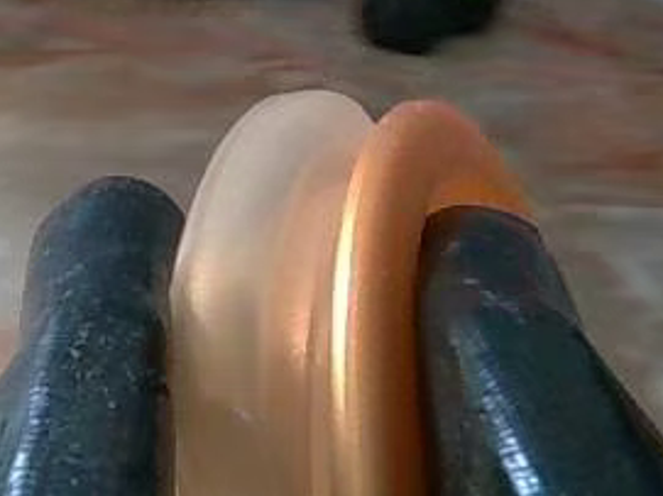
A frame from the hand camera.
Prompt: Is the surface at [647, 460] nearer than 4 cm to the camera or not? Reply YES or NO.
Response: NO.

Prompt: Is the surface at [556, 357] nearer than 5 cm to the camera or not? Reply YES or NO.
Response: NO.

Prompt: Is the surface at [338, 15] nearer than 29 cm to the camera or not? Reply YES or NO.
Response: NO.

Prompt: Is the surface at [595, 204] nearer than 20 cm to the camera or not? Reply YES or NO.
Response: NO.

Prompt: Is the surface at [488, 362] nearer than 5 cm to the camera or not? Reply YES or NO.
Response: NO.

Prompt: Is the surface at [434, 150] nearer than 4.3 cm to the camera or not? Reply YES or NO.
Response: NO.

